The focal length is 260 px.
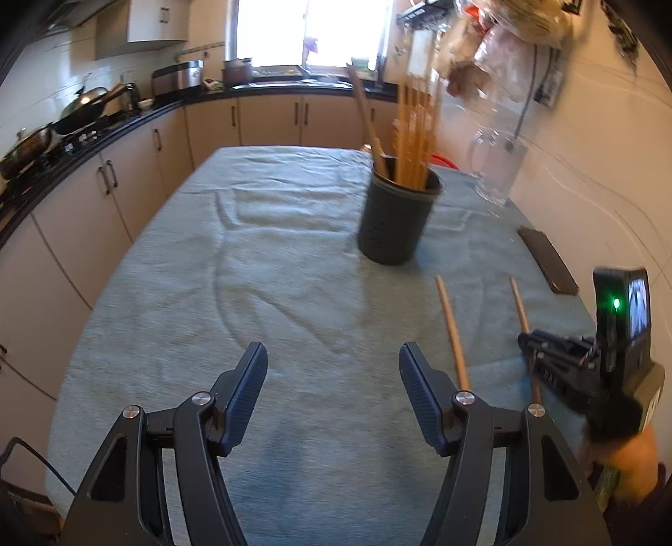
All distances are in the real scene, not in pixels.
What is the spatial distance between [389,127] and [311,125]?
1.482 feet

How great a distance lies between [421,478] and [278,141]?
159.7cm

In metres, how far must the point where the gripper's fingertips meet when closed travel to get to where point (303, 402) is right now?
0.08

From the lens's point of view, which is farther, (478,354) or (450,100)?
(450,100)

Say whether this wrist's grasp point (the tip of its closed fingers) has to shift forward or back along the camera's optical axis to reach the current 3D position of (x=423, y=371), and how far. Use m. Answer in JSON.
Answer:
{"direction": "back", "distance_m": 0.039}

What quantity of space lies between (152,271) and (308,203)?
234mm

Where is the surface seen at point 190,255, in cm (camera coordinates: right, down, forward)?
(-17.0, -2.9, 27.1)

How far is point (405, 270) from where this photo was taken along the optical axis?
291 millimetres

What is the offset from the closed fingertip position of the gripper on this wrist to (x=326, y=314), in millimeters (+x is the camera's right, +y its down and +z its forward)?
(-7, -2, 107)

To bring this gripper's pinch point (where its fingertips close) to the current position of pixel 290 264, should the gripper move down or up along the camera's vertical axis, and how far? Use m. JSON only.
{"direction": "up", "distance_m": 0.051}

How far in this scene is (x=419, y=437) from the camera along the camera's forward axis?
0.16m

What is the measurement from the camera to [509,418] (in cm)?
6.5

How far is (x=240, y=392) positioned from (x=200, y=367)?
132 mm

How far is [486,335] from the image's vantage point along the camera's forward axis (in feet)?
0.78

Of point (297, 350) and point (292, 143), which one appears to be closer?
point (297, 350)

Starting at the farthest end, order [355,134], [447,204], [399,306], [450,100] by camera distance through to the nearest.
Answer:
[355,134]
[450,100]
[447,204]
[399,306]

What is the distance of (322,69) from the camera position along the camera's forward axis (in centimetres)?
145.4

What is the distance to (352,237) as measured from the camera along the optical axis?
322mm

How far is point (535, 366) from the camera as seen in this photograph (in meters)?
0.18

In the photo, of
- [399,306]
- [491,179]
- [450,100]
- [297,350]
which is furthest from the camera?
[450,100]

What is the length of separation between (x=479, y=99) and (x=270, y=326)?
106.8 cm

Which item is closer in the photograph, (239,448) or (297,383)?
(239,448)

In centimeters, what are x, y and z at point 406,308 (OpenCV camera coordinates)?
(7.3, 2.9, 25.3)

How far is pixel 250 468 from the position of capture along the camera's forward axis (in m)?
0.14

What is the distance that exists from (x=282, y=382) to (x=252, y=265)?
0.14 metres

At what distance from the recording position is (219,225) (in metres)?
0.31

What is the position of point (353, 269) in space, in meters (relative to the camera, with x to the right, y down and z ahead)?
(0.021, -0.011, 0.283)
